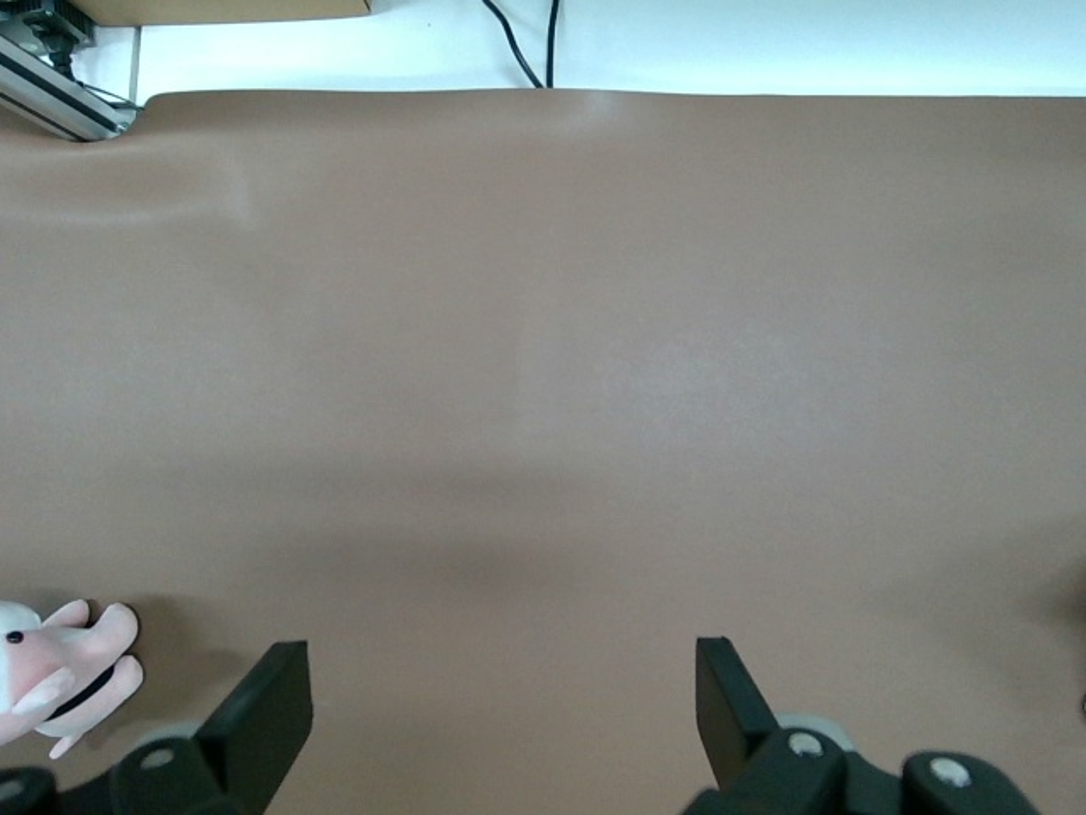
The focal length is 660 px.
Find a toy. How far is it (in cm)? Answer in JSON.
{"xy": [65, 674], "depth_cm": 53.7}
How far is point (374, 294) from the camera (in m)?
0.64
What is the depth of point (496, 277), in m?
0.63
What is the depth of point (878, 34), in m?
0.61
